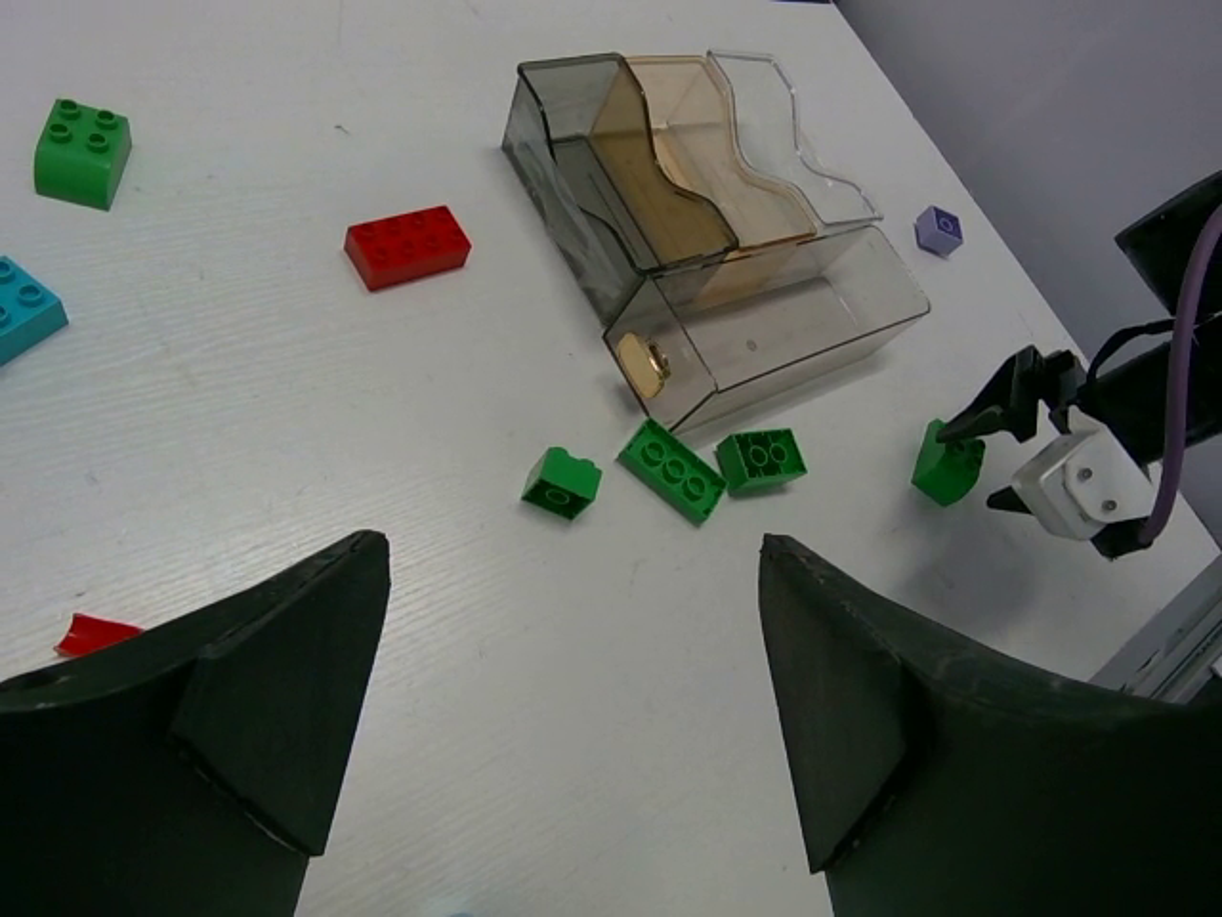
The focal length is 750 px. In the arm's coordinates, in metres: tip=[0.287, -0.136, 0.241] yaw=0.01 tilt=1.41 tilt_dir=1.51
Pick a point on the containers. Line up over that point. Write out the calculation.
Containers: pixel (707, 211)
Spot straight below the gripper: (382, 730)
Gap right in the image ≈ 0.143 m
Gap up in the image ≈ 0.309 m
Image right, in the arm's axes = (cos(yaw), sin(yaw)) = (cos(0.01), sin(0.01)) = (1.000, 0.010)
Image up, in the arm's axes = (-sin(yaw), cos(yaw)) = (-0.010, 1.000)
Move = gap right × image right + gap up × image up = 0.143 × (1.000, 0.010) + 0.309 × (-0.010, 1.000) = (0.140, 0.310) m
Target = tip + move = (0.287, -0.136) + (0.140, 0.310) = (0.427, 0.174) m
Length of the move = √(0.140² + 0.310²) = 0.340 m
Lined up before the move (within 0.02 m)? 0.340 ≥ 0.02, so no
